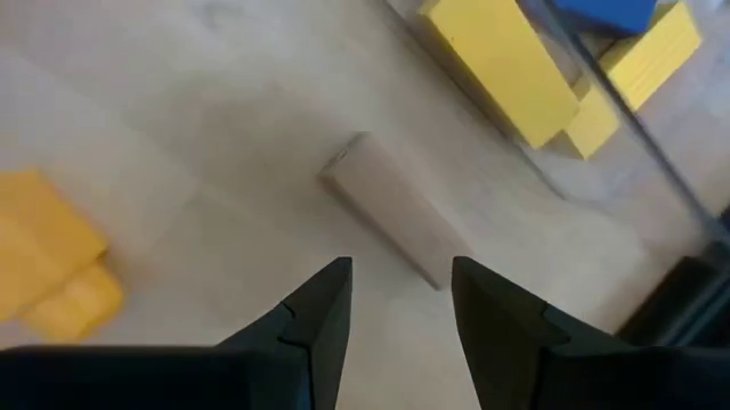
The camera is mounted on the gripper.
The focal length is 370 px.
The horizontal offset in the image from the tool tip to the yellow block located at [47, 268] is 11.4 centimetres left.
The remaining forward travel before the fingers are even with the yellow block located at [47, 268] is 0.8 centimetres.
